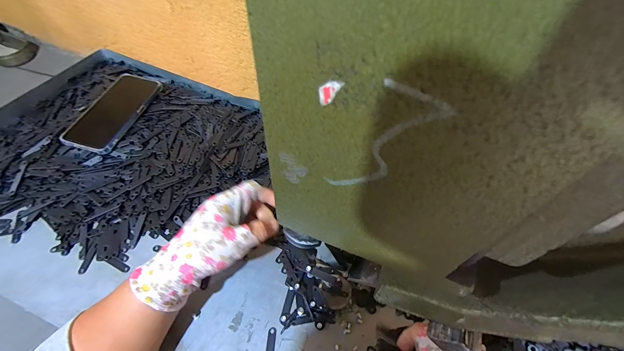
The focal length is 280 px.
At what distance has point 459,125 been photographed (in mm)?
61

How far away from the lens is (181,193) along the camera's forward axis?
15.78 inches

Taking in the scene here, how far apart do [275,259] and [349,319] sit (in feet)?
0.380

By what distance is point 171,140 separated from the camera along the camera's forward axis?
0.453 metres

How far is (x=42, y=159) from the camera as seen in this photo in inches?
16.82

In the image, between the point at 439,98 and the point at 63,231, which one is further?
the point at 63,231

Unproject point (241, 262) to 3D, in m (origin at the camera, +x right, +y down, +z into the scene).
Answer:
(-0.091, 0.113, 0.360)

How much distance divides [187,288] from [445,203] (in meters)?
0.273

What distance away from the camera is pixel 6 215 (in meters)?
0.389

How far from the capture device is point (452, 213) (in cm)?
8.4

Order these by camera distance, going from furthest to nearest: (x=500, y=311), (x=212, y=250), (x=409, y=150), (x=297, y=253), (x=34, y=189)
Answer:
(x=34, y=189), (x=297, y=253), (x=212, y=250), (x=500, y=311), (x=409, y=150)

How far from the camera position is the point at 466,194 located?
7.5 cm

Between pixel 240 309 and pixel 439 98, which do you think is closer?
pixel 439 98

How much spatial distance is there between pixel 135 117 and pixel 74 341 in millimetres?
340

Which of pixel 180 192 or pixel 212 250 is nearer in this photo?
pixel 212 250

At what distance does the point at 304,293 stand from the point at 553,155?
309 millimetres

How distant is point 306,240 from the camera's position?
0.165m

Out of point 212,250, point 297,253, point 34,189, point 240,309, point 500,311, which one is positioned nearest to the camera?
point 500,311

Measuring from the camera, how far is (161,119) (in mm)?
479

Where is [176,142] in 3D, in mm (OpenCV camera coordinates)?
(-218, -53, 451)

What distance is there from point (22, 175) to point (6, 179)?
0.96 inches

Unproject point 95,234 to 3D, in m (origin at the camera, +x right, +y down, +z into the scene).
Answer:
(-0.287, 0.078, 0.372)

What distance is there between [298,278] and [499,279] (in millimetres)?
249
